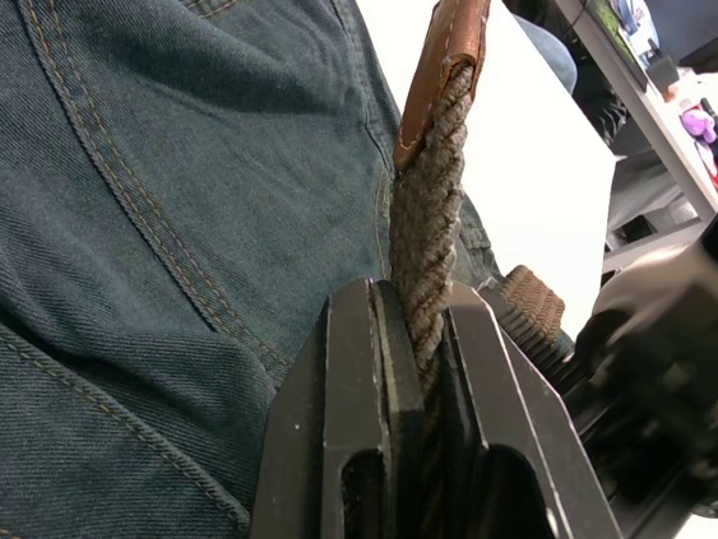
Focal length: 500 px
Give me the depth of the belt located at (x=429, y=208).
The distance from the camera to the belt located at (x=429, y=208) is 7.3 cm.
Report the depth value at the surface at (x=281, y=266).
The photo places the surface at (x=281, y=266) at a depth of 20.8 cm.
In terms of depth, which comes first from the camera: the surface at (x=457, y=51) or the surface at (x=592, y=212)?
Between the surface at (x=457, y=51) and the surface at (x=592, y=212), the lens is nearest to the surface at (x=457, y=51).
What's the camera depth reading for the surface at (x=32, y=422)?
From where the picture was taken, the surface at (x=32, y=422) is about 13.2 cm away.
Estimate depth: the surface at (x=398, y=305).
The photo places the surface at (x=398, y=305) at a depth of 7.7 cm.
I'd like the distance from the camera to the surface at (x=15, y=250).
The surface at (x=15, y=250) is at a depth of 14.1 cm.
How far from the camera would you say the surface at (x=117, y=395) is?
The depth of the surface at (x=117, y=395) is 14.6 cm.
